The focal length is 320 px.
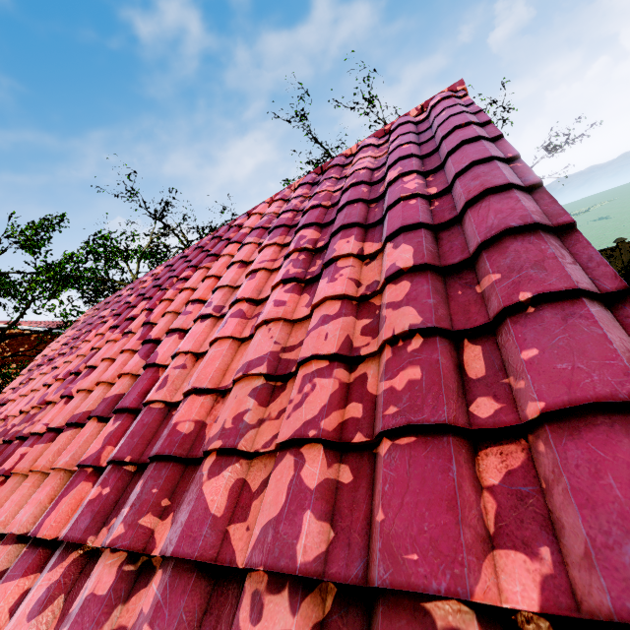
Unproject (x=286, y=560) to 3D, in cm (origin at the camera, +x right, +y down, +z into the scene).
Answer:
(-10, 87, 112)

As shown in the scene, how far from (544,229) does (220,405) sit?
7.22 feet

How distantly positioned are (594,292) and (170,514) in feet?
7.45

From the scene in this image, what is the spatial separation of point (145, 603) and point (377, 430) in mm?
1250

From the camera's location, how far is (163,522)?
171 centimetres

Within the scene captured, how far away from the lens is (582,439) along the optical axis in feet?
2.97

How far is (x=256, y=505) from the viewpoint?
146 centimetres

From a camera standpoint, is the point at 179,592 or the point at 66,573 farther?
the point at 66,573

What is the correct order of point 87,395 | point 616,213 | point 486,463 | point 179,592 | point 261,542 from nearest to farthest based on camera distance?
point 486,463
point 261,542
point 179,592
point 87,395
point 616,213

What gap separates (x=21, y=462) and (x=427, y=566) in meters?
4.27

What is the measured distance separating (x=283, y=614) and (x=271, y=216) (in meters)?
4.57

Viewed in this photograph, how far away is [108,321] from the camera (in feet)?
19.4

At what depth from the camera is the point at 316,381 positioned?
5.50 ft

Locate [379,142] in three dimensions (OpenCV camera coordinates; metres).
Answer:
(0.93, -2.49, 4.54)

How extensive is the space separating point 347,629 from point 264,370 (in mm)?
1293

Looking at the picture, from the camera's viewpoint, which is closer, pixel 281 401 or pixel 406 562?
pixel 406 562

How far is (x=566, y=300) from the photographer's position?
48.4 inches

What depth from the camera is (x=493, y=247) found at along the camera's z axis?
5.41ft

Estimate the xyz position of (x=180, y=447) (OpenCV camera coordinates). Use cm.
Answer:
(-85, 84, 199)

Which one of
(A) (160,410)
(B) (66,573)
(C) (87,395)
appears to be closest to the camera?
(B) (66,573)

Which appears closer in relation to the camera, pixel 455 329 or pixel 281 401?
pixel 455 329

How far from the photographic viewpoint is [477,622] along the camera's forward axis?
80cm

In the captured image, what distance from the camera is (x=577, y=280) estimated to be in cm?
126
